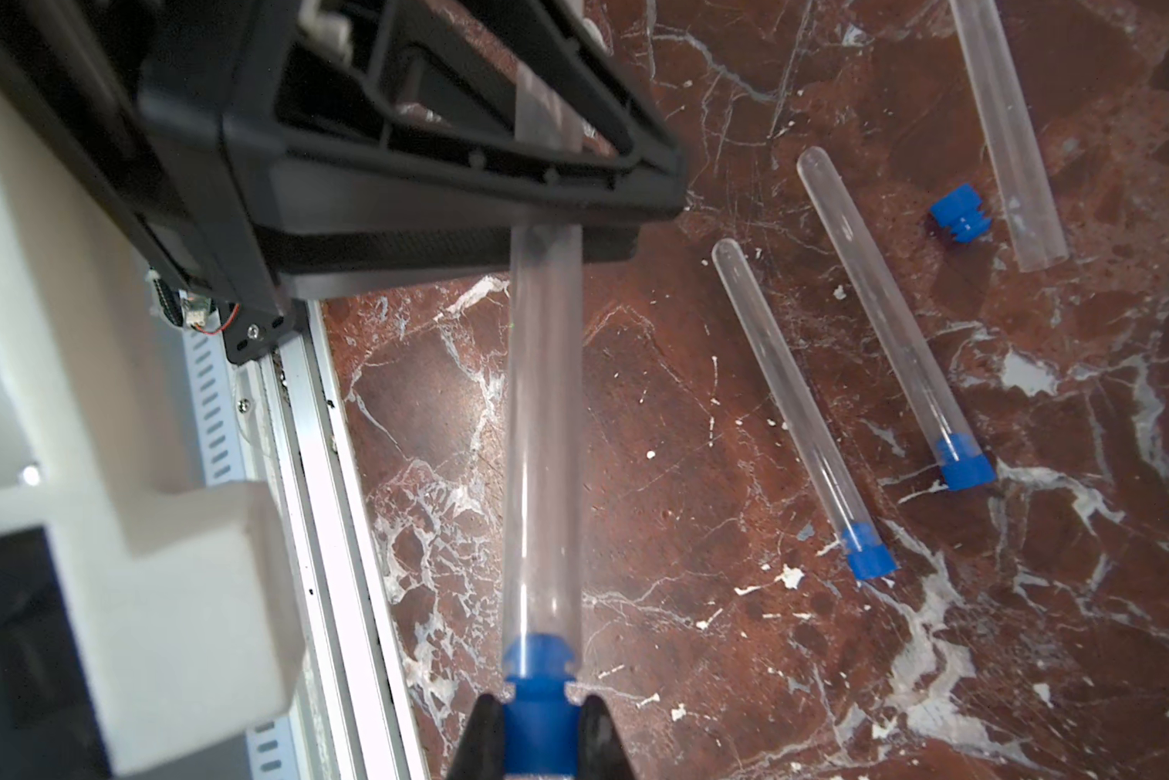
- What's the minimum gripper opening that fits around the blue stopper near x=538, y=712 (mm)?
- That'd be about 12 millimeters.
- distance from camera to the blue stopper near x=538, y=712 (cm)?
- Roughly 9 centimeters from the viewpoint.
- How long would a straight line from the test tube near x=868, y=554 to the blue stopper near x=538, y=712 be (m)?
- About 0.19 meters.
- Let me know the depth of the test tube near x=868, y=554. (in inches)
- The depth is 9 inches.
